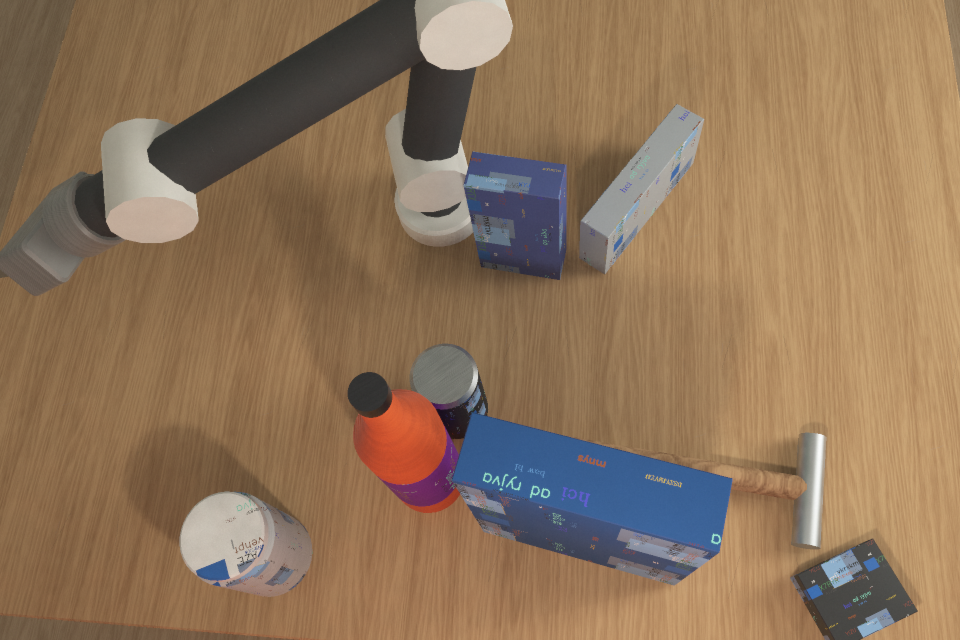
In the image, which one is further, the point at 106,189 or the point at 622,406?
the point at 622,406

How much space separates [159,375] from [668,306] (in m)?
0.580

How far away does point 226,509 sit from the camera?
0.750 m

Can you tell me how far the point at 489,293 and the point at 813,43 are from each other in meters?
0.517

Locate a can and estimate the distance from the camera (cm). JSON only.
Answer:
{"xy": [450, 385], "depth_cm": 80.0}

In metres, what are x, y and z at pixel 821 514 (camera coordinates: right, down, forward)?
(0.331, 0.188, 0.822)

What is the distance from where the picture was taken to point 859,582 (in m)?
0.788

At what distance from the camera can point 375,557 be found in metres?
0.867

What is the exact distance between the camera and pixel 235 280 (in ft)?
3.291

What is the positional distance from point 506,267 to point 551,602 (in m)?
0.363

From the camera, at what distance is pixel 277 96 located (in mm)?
720

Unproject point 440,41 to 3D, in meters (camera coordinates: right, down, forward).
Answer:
(-0.032, -0.227, 0.691)

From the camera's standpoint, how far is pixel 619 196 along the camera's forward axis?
2.938ft

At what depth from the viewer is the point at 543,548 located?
33.51 inches

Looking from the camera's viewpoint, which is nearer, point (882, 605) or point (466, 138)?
point (882, 605)

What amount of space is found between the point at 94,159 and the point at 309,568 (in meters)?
0.602

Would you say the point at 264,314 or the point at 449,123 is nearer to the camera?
the point at 449,123

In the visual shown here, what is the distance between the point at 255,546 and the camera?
0.735m
